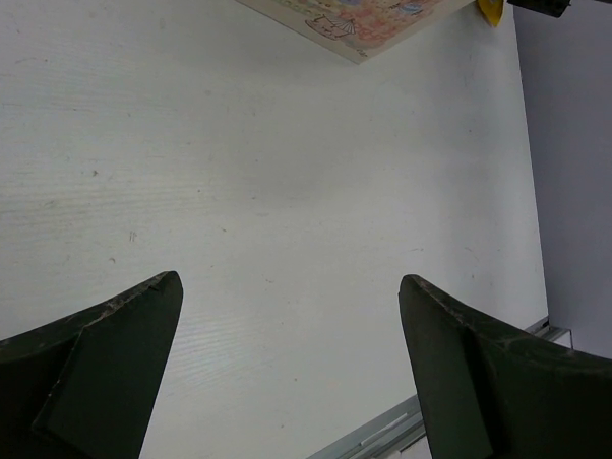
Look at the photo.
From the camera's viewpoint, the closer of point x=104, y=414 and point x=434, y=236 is point x=104, y=414.
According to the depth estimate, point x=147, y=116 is 27 centimeters from the camera.
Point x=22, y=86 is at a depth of 23 centimeters.
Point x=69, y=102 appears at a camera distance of 24 centimeters.
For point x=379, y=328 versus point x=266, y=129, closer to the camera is point x=266, y=129.
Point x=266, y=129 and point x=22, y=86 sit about 17 centimeters from each other.
